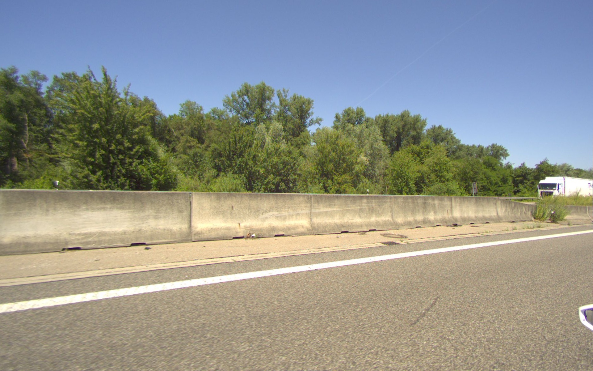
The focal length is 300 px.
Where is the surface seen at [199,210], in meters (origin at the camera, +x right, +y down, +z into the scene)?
(-2.50, 0.54, 7.62)

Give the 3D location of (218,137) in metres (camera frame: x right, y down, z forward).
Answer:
(-16.37, -9.74, 61.67)

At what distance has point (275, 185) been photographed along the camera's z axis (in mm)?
30814

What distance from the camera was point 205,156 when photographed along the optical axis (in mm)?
34446

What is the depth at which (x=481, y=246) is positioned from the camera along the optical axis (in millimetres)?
7934

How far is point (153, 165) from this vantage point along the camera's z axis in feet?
81.2

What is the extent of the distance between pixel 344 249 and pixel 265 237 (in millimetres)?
2181

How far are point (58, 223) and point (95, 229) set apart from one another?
0.65m

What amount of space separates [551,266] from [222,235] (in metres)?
7.20

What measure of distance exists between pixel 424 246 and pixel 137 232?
22.7ft

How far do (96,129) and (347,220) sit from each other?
22401 millimetres

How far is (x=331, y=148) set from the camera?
141ft

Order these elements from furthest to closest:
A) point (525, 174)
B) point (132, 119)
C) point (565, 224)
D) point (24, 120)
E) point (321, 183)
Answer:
1. point (525, 174)
2. point (24, 120)
3. point (321, 183)
4. point (132, 119)
5. point (565, 224)

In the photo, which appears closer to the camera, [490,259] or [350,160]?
[490,259]

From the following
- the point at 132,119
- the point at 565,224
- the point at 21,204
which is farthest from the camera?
the point at 132,119

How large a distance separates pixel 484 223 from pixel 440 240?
5531 millimetres

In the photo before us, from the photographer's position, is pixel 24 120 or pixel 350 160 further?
pixel 24 120

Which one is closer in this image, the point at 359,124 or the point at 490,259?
the point at 490,259

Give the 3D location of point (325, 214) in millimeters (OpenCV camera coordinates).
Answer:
(850, 815, 9565)

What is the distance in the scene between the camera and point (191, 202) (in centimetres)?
750

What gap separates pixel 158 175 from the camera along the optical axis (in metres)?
25.2

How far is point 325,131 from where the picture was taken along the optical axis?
43.3 m

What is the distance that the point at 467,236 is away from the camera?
31.5 feet
